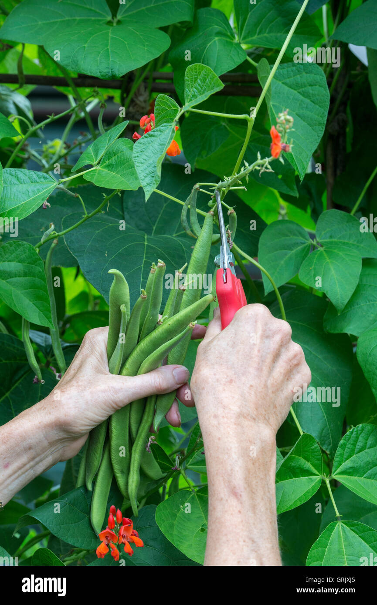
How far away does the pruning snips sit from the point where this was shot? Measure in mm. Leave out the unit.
817
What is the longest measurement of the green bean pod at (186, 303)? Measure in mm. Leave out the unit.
242
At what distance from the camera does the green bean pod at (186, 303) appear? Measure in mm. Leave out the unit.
847
